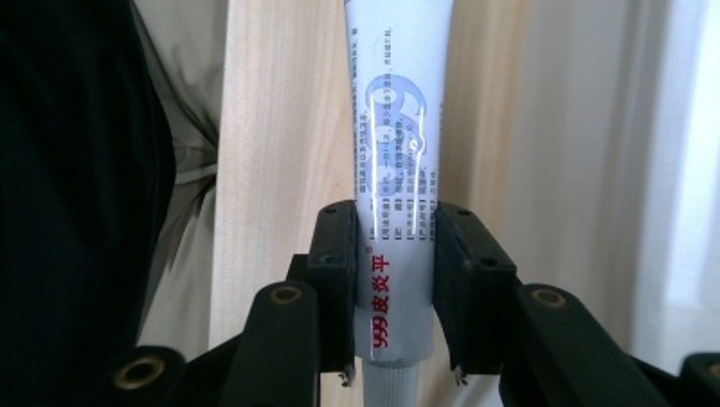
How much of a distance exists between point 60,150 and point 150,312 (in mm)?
133

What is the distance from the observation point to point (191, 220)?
0.311 m

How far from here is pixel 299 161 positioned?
219 millimetres

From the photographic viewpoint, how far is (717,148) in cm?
22.2

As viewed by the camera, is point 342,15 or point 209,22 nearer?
point 342,15

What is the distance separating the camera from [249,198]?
8.62 inches

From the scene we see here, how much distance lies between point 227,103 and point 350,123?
2.72 inches

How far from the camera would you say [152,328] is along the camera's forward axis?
30.1 centimetres

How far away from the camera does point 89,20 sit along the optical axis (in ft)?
0.880

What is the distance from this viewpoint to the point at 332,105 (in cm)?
21.8

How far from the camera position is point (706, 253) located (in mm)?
224

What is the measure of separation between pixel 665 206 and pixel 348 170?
0.181 metres

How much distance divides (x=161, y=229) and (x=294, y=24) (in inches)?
7.31

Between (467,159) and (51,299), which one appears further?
(51,299)

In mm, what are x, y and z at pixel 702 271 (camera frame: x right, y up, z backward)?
(196, -39, -225)

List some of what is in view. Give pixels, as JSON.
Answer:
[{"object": "tube", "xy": [396, 168]}]

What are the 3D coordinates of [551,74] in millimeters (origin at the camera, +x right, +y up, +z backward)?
(107, 72, -218)
